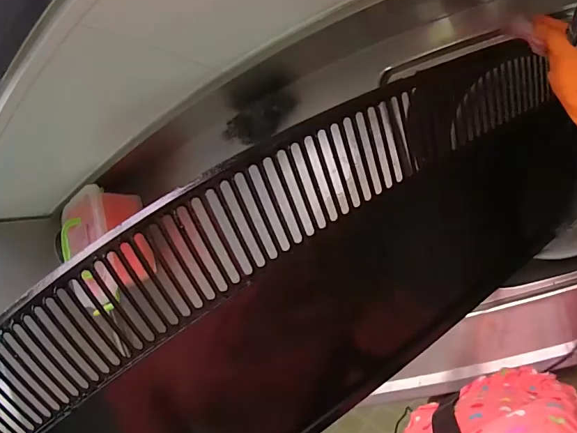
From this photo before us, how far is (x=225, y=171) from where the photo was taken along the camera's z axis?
0.33 meters

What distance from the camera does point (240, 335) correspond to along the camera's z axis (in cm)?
51.9

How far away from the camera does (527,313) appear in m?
0.48

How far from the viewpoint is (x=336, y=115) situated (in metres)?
0.36

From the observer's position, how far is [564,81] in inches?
13.92

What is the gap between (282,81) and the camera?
0.64 metres

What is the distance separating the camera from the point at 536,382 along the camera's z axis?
0.44 m
